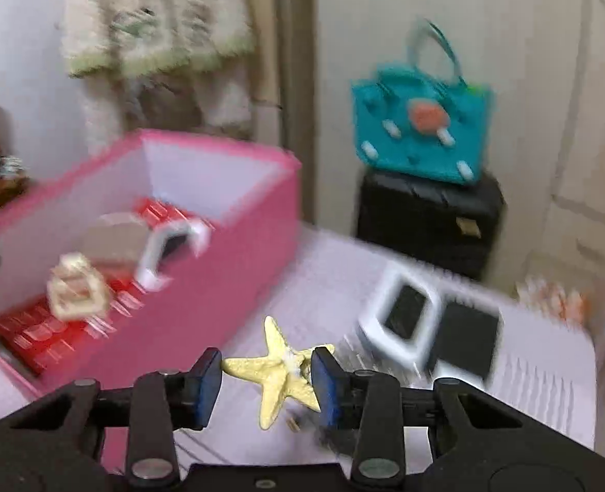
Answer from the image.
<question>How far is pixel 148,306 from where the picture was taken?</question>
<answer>around 0.204 m</answer>
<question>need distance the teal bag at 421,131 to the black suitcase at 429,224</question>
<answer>around 0.211 m</answer>
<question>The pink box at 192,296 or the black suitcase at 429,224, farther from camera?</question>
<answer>the black suitcase</answer>
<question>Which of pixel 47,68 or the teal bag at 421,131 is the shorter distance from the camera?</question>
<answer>the teal bag at 421,131</answer>
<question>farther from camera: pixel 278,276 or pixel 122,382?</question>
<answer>pixel 278,276</answer>
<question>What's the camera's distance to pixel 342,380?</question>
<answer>around 0.103 m</answer>
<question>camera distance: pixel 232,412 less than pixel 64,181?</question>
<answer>yes</answer>
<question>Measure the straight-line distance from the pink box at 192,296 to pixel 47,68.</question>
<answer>around 1.508 m</answer>
